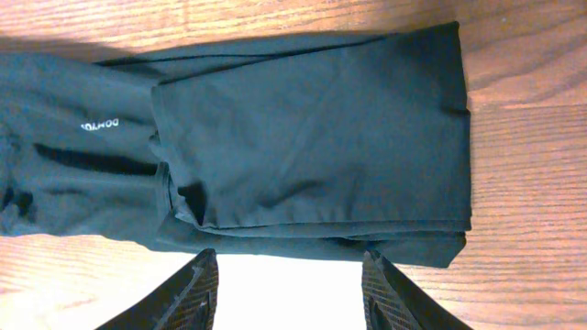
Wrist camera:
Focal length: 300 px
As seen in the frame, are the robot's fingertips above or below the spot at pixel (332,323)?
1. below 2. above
2
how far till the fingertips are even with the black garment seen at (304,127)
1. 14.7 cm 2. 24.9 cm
1
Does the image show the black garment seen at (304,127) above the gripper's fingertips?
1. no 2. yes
2
